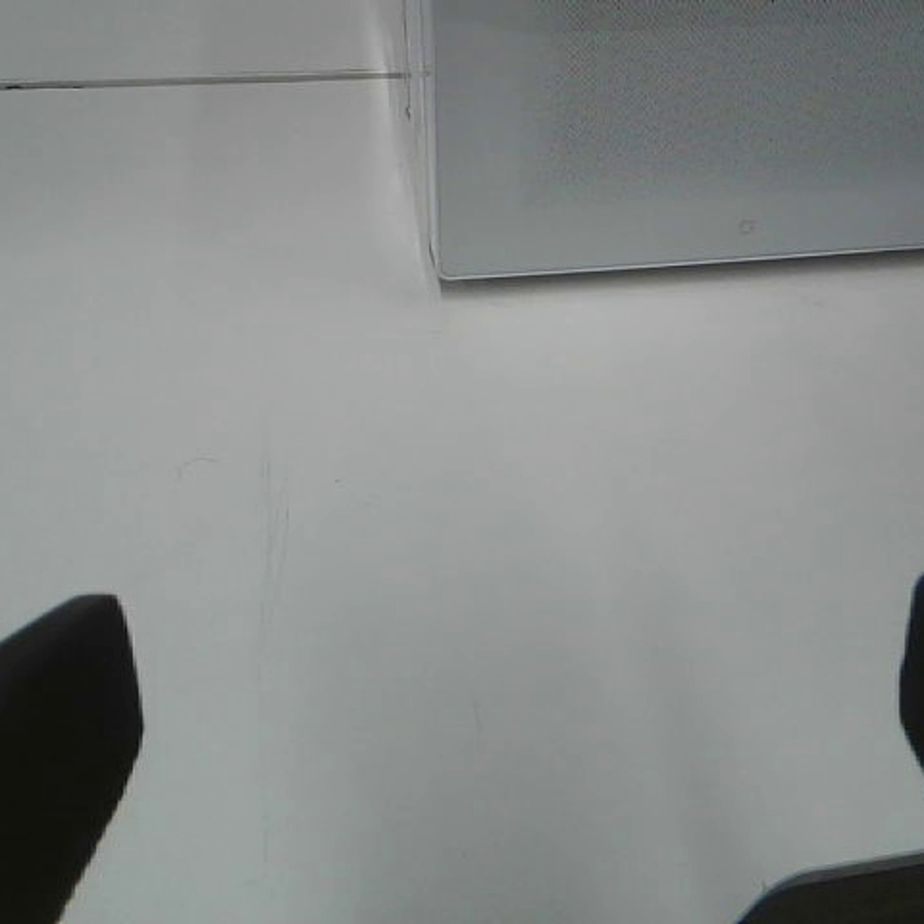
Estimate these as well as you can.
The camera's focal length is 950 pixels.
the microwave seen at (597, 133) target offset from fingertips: right: 1.5 inches / up: 1.5 inches / forward: 14.9 inches
